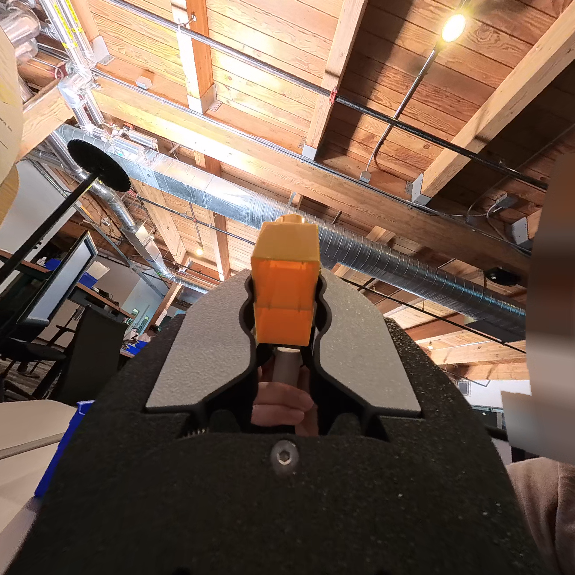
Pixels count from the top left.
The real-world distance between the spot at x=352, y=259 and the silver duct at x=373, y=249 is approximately 0.27 metres.
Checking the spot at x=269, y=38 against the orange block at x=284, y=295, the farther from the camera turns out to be the spot at x=269, y=38.
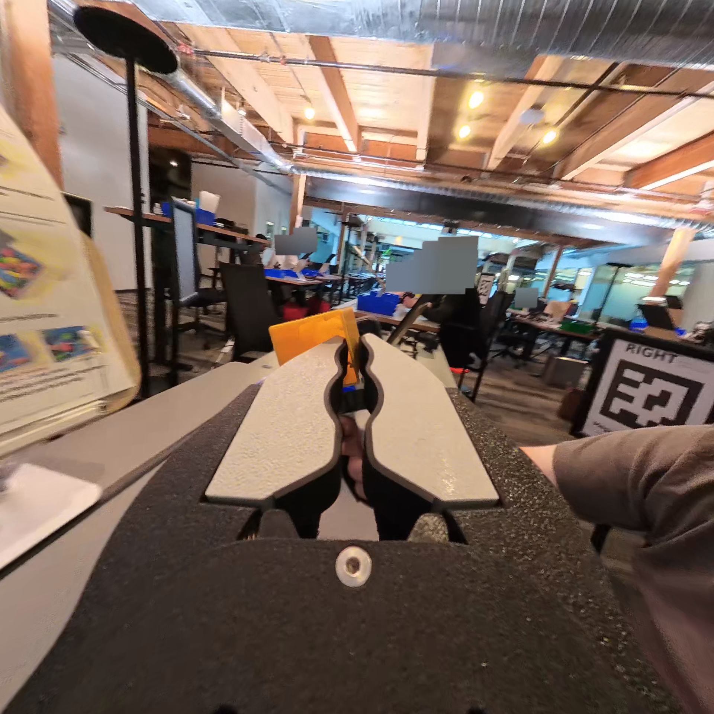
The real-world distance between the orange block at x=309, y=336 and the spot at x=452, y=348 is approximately 2.34 metres.
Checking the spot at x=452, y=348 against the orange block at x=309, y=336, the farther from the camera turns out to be the spot at x=452, y=348.
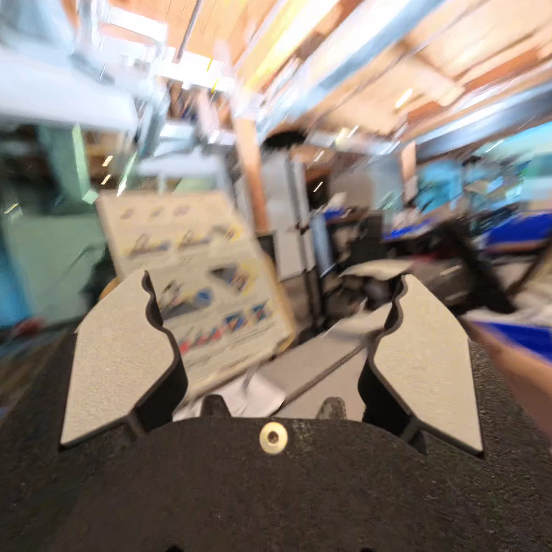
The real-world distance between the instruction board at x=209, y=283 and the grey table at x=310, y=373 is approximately 0.36 metres.
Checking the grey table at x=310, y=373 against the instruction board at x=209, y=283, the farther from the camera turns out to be the grey table.
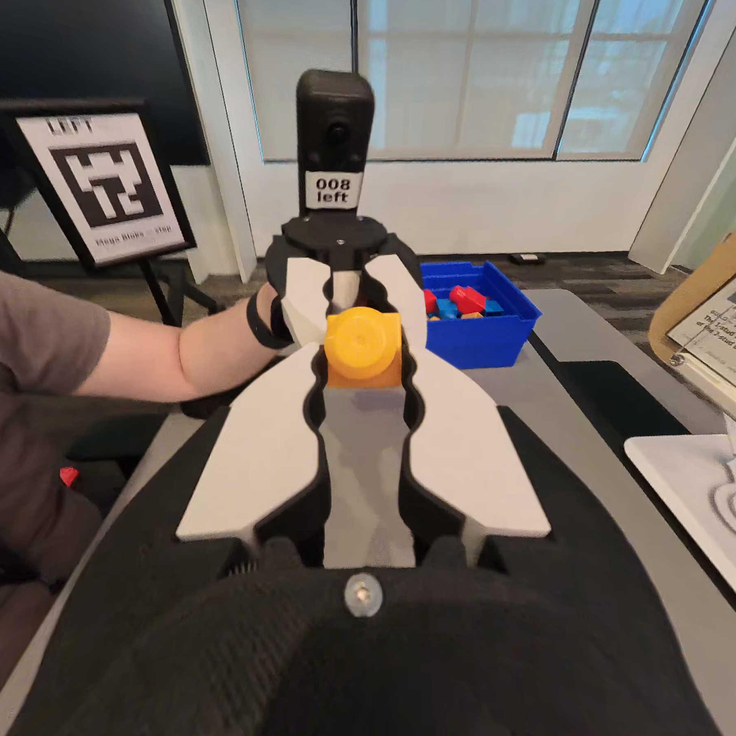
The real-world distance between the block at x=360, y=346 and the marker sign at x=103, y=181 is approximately 0.89 metres.
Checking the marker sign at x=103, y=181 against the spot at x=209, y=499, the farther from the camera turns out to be the marker sign at x=103, y=181.
